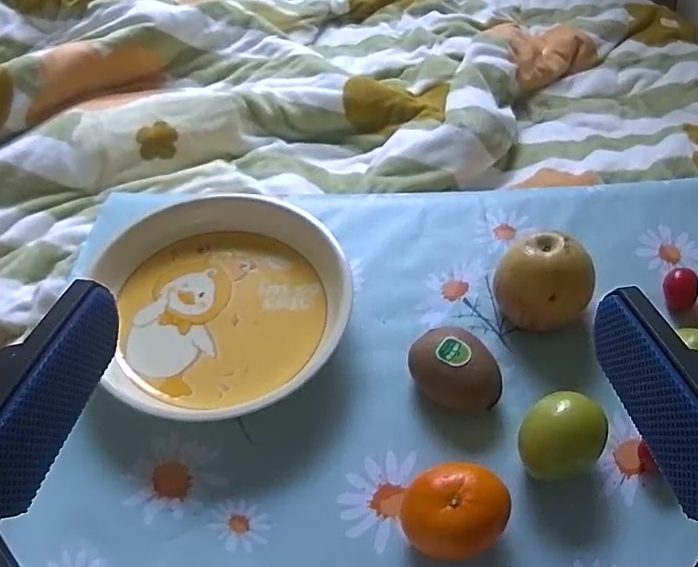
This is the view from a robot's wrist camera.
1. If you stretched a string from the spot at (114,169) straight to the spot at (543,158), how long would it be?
approx 64.4 cm
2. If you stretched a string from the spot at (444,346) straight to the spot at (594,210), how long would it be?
approx 21.9 cm
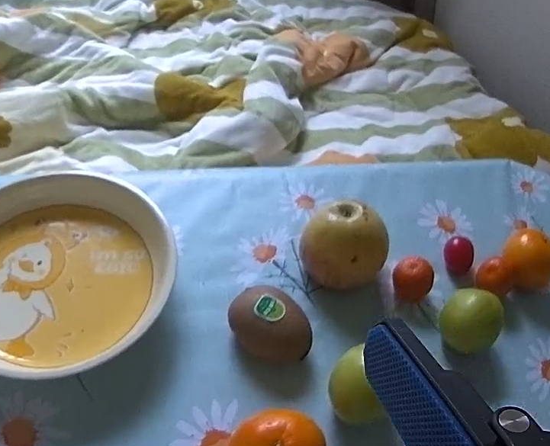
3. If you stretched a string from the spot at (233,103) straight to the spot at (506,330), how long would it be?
approx 59.2 cm
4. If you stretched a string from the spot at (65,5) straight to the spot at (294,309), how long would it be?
approx 112.2 cm
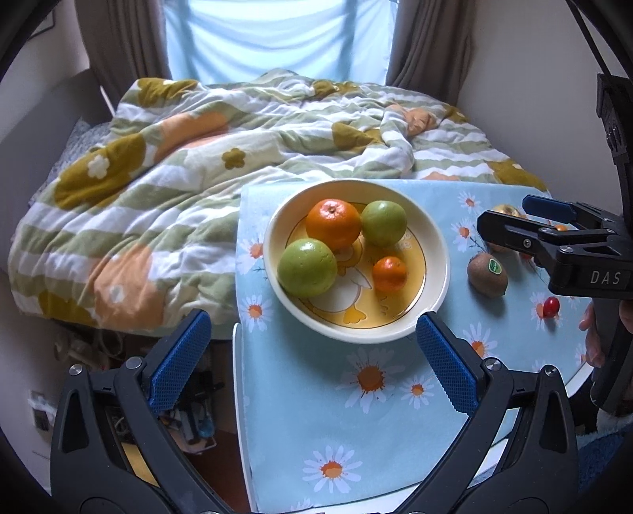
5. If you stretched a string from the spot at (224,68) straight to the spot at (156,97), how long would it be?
approx 64.1 cm
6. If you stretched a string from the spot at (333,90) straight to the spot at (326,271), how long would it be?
approx 102.9 cm
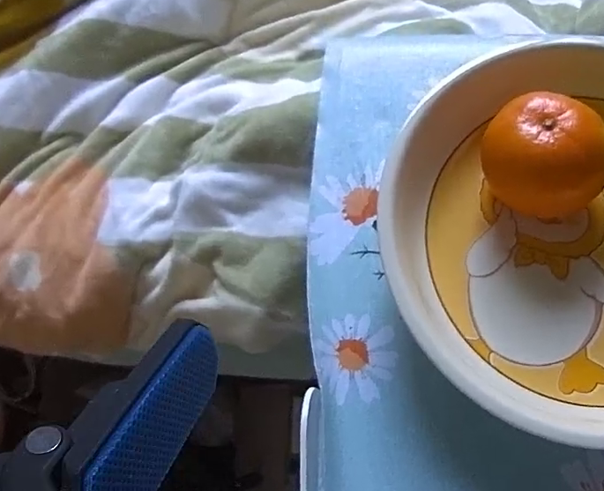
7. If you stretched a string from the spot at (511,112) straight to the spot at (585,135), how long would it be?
approx 3.3 cm
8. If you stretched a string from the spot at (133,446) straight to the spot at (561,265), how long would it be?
approx 19.7 cm
